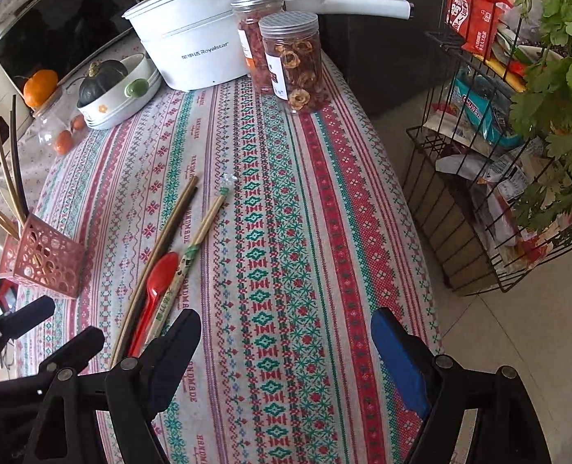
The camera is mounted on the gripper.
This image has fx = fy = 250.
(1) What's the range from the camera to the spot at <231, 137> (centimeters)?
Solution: 27.4
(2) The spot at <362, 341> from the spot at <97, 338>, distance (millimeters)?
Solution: 181
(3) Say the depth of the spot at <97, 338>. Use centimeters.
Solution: 11.6
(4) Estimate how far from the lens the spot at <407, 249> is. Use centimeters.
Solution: 18.8
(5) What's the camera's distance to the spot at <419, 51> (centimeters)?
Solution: 51.1
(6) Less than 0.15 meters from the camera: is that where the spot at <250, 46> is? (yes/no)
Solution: no
